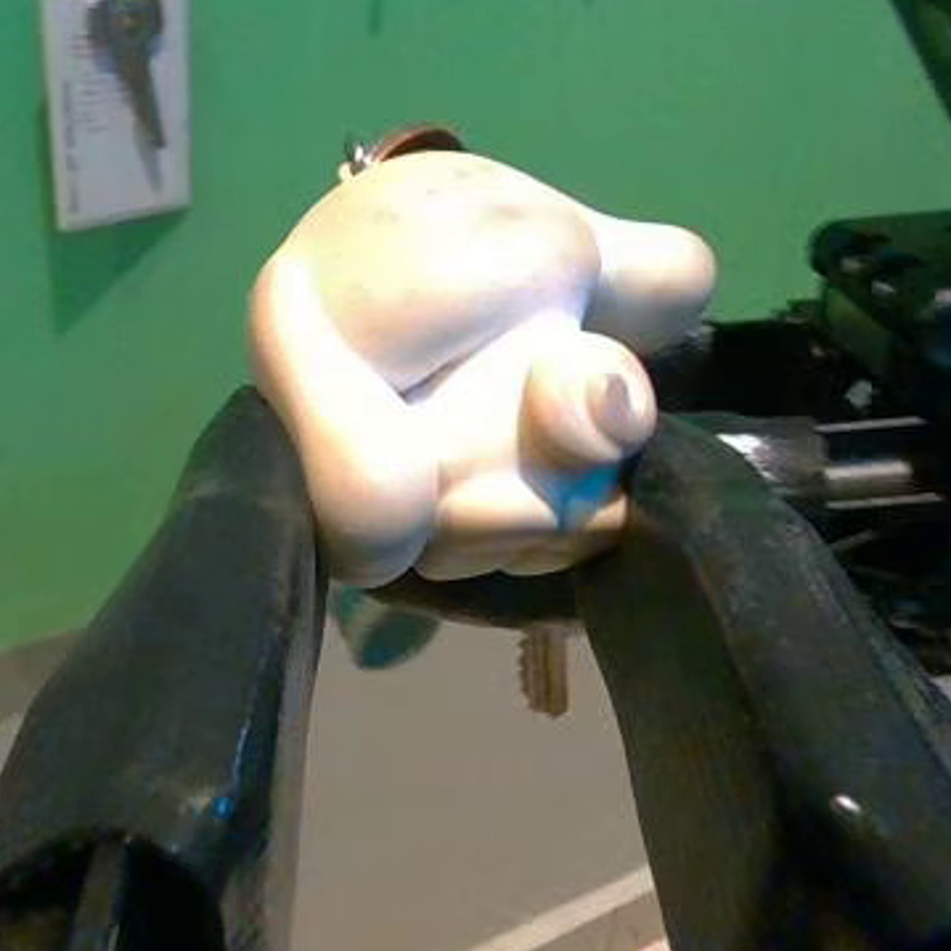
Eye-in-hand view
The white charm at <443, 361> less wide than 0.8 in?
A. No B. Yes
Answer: A.
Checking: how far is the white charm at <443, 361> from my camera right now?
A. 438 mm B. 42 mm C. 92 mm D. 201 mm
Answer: C.
